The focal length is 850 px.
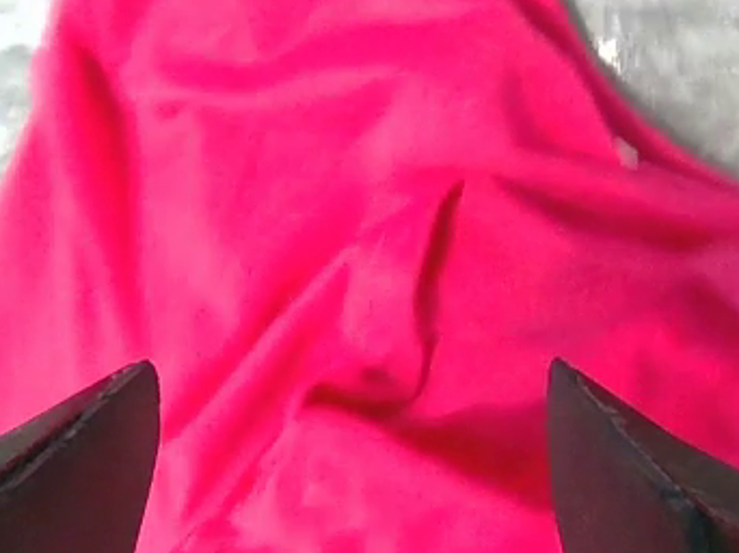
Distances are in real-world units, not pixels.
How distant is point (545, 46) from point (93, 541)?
13.1 centimetres

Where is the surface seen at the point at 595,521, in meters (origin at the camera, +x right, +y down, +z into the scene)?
(0.030, 0.033, 0.113)

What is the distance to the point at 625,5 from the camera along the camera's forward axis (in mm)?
178

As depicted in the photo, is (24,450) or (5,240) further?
(5,240)

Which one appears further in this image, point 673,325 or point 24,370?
point 24,370

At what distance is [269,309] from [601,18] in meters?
0.11

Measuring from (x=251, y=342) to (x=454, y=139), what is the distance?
0.258ft

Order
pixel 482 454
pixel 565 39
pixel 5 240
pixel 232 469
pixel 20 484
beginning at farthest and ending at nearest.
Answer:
pixel 5 240
pixel 232 469
pixel 482 454
pixel 565 39
pixel 20 484

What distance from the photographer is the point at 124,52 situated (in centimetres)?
22.3

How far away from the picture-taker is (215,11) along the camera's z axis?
209 millimetres

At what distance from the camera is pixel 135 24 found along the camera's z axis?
0.720ft

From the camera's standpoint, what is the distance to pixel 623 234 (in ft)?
0.61

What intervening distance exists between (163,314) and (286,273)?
0.04 m

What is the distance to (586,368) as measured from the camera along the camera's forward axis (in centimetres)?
19.6

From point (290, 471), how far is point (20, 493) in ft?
0.45

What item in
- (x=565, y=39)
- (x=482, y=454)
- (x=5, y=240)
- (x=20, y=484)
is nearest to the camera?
(x=20, y=484)

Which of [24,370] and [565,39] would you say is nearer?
[565,39]

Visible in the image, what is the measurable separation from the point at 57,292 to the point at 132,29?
88mm

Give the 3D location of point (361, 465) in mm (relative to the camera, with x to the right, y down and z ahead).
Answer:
(-2, 48, 218)

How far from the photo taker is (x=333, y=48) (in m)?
0.20

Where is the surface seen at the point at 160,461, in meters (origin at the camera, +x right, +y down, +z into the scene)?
(-0.060, 0.053, 0.246)

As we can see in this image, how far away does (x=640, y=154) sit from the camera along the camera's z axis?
183 mm

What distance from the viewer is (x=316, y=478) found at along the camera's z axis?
22.5 cm
